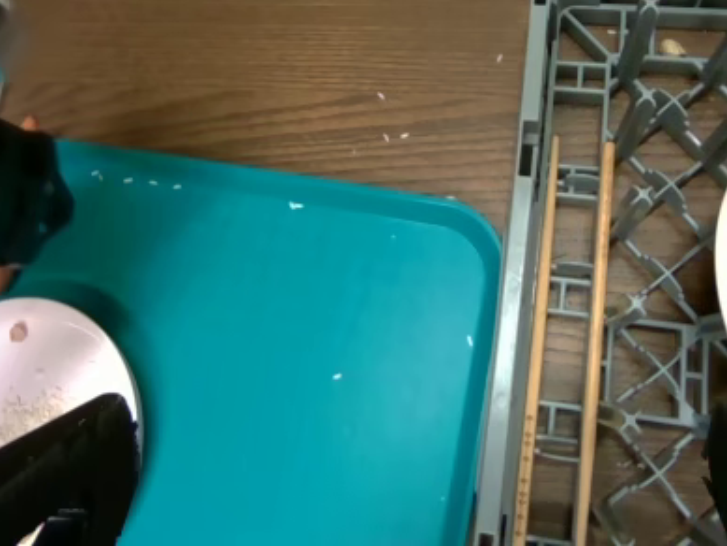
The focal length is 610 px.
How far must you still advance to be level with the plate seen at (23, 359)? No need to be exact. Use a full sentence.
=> The fingertips would come level with the plate seen at (23, 359) after a forward move of 26 centimetres.
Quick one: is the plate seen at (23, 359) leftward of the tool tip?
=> yes
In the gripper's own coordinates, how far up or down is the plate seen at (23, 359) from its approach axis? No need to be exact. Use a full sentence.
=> The TCP, moving up or down in the gripper's own frame to center on the plate seen at (23, 359), needs to go 20 centimetres down.
